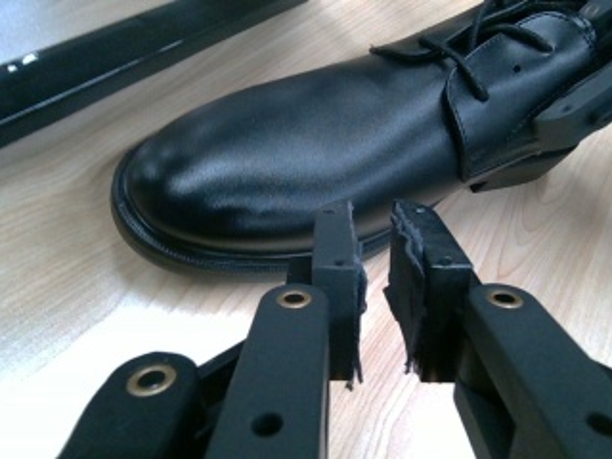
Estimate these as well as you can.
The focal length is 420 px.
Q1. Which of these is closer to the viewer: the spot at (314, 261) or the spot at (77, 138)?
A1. spot at (314, 261)

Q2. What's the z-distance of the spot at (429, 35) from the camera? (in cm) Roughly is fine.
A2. 19

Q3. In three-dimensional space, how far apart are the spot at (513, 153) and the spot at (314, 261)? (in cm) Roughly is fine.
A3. 14

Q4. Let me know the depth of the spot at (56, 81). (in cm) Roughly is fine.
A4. 19

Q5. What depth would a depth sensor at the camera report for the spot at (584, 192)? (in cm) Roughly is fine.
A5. 29

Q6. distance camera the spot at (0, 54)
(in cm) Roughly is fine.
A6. 21

